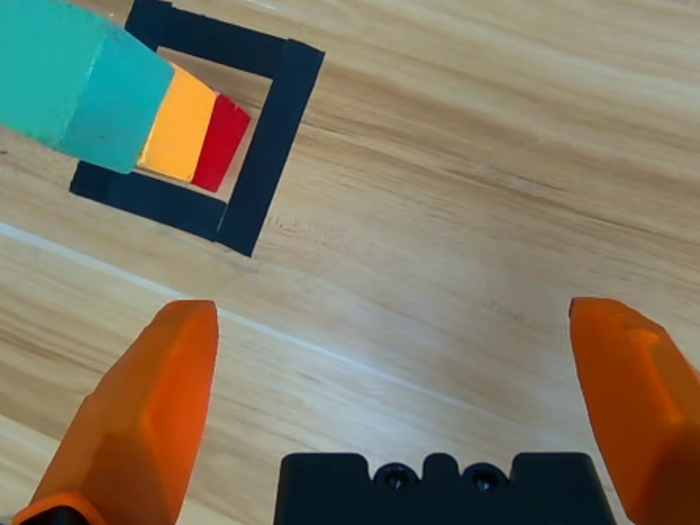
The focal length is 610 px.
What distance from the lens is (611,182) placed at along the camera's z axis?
263 millimetres

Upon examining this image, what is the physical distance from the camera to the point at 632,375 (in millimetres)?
114

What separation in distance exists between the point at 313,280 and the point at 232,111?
0.083 metres

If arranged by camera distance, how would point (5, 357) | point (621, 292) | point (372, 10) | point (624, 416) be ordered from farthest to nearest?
point (5, 357)
point (372, 10)
point (621, 292)
point (624, 416)

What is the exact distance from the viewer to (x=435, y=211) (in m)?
0.276

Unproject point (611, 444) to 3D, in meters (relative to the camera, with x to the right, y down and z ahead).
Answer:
(0.053, 0.036, 0.119)

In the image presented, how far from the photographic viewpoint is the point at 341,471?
3.17 inches

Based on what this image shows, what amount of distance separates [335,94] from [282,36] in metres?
0.039

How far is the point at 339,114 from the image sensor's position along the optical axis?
0.943 ft

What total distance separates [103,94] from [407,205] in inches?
5.43

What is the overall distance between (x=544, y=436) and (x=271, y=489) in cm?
12.7

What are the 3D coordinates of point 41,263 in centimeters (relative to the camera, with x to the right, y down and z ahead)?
(-15.5, 0.1, 31.2)

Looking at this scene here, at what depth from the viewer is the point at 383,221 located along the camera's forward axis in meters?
0.281

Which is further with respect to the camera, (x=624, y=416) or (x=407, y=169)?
(x=407, y=169)

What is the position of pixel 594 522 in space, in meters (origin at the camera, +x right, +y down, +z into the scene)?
(0.030, 0.032, 0.073)

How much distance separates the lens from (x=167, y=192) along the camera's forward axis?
0.301 metres

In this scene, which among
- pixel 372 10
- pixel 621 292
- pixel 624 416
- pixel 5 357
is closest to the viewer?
pixel 624 416

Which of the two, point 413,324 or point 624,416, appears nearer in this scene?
point 624,416

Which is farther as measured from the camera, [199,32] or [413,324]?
[199,32]

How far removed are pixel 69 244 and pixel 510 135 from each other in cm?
22.0

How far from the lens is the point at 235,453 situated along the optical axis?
287 millimetres

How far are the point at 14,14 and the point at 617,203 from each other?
0.233 meters

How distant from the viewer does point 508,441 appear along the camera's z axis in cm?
26.4
